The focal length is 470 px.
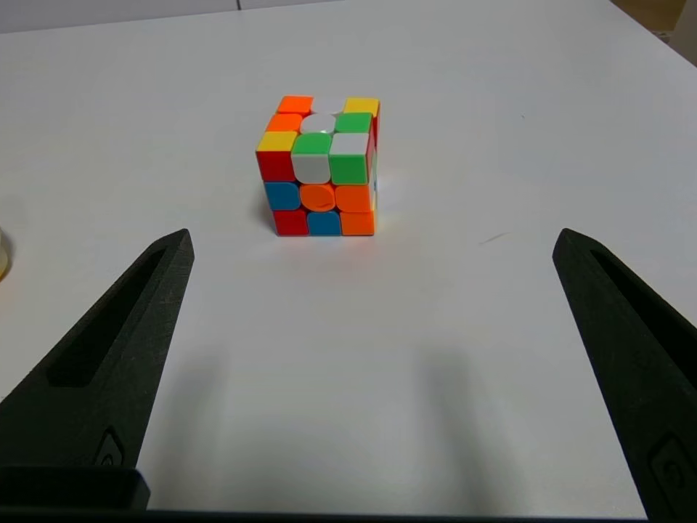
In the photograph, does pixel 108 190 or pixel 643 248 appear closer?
pixel 643 248

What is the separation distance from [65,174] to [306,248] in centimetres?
21.8

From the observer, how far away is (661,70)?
1.383 ft

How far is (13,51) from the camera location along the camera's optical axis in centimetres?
56.1

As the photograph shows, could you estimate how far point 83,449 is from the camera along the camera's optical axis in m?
0.075

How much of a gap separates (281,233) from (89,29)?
50.6 centimetres

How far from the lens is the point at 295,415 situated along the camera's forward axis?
0.703 ft

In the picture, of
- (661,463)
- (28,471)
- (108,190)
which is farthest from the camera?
(108,190)

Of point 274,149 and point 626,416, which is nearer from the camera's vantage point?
point 626,416

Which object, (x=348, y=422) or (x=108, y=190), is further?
(x=108, y=190)

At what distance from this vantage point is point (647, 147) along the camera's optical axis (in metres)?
0.343

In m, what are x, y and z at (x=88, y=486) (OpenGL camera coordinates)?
(-0.037, -0.032, -0.065)

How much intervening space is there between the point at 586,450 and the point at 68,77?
56.9 centimetres

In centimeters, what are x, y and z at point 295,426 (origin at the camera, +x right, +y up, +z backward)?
(-2.4, -7.4, -21.0)

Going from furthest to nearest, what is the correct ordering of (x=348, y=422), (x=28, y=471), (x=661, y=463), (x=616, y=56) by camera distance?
(x=616, y=56) → (x=348, y=422) → (x=661, y=463) → (x=28, y=471)

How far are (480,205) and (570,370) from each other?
0.124m

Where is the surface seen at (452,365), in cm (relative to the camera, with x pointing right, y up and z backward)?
(5.0, -5.0, -22.8)

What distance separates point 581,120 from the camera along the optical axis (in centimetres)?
37.3

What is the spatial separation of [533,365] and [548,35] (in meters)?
0.402

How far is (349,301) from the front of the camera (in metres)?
0.259

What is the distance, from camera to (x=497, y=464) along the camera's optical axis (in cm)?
19.5

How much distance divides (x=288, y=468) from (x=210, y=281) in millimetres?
121

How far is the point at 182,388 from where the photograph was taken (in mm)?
226
